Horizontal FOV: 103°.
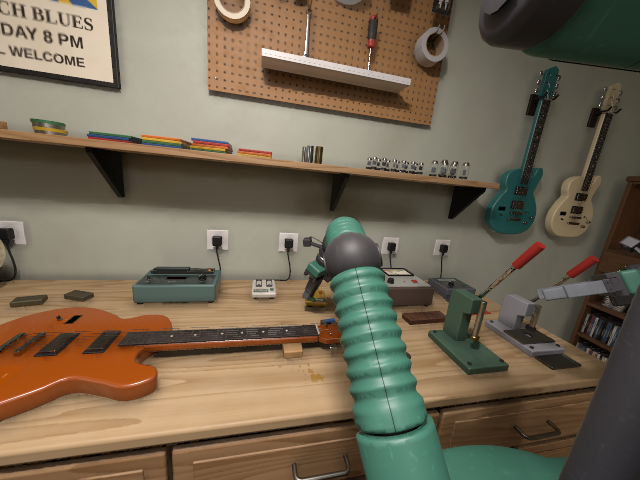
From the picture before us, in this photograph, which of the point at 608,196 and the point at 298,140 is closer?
the point at 298,140

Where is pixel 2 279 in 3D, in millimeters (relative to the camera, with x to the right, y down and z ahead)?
(-1149, 143, 922)

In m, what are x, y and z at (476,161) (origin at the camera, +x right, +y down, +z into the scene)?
(0.752, -0.377, 1.223)

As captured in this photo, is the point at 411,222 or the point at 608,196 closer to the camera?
the point at 411,222

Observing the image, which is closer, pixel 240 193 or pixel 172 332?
pixel 172 332

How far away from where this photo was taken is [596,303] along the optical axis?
1.506 meters

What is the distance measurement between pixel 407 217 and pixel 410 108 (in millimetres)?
470

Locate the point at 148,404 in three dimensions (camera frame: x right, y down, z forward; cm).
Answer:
(-33.2, 31.8, 49.3)

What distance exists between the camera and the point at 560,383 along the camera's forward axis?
0.661 metres

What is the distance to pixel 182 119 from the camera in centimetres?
92.0

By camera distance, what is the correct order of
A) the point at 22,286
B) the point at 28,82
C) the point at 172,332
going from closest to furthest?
the point at 172,332
the point at 28,82
the point at 22,286

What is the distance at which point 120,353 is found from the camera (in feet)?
1.842

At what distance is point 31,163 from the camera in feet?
2.813

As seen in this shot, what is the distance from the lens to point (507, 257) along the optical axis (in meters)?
1.416

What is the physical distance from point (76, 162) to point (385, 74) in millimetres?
1130

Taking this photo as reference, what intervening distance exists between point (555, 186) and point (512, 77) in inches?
24.82

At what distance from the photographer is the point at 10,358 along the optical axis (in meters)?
0.520

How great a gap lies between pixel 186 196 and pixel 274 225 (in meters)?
0.354

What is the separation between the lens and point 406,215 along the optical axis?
121.4cm

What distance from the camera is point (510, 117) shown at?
1.204 m

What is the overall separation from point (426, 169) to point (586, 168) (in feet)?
2.893

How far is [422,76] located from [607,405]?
1157 mm

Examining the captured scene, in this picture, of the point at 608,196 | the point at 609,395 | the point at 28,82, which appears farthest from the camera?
the point at 608,196
